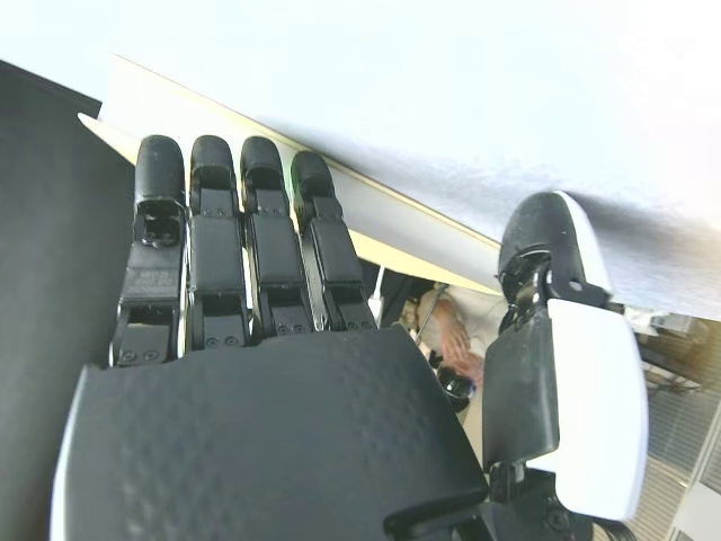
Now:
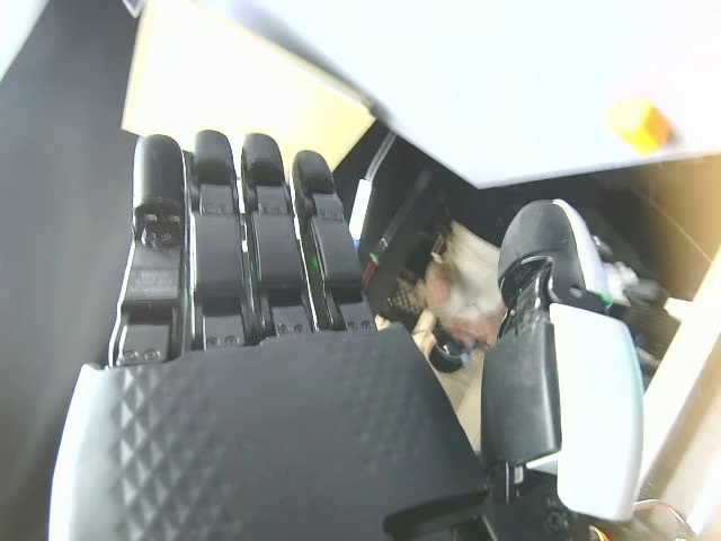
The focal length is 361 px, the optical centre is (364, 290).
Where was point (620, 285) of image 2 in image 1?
[653, 316]
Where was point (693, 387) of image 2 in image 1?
out of view
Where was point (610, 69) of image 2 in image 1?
out of view
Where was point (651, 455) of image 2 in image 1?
out of view
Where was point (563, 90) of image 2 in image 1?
out of view
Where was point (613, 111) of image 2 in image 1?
out of view
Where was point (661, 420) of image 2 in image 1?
out of view
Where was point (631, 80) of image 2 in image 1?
out of view
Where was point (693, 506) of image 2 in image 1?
out of view
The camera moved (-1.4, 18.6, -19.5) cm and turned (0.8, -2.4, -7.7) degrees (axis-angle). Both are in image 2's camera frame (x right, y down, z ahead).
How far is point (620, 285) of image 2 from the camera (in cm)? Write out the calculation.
Match in image 1: (653, 316)
Lens distortion: too large to triangulate
Estimated depth ≈ 101.4 cm
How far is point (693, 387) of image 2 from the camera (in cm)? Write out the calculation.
Match in image 1: out of view, so can't triangulate
Estimated depth ≈ 41.0 cm
